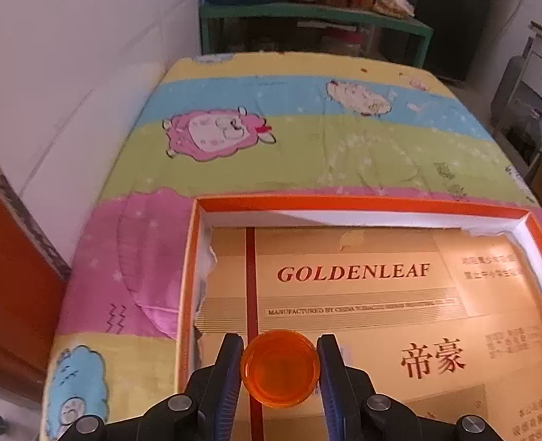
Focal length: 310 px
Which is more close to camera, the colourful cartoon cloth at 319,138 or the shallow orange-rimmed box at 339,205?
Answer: shallow orange-rimmed box
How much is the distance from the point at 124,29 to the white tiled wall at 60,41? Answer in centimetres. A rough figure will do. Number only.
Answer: 16
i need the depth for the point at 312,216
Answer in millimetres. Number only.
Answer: 227
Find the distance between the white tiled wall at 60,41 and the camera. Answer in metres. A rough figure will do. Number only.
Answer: 0.18
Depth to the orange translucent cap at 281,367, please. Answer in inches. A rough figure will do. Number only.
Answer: 4
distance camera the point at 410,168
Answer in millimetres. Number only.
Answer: 299
